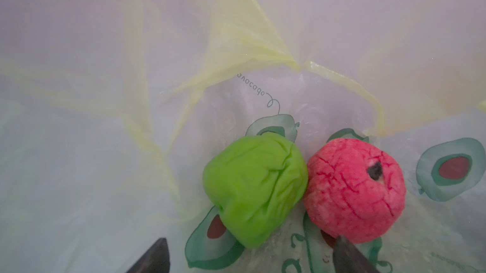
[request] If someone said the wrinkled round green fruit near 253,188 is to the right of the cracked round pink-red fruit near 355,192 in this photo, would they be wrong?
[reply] yes
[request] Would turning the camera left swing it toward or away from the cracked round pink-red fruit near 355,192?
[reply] away from
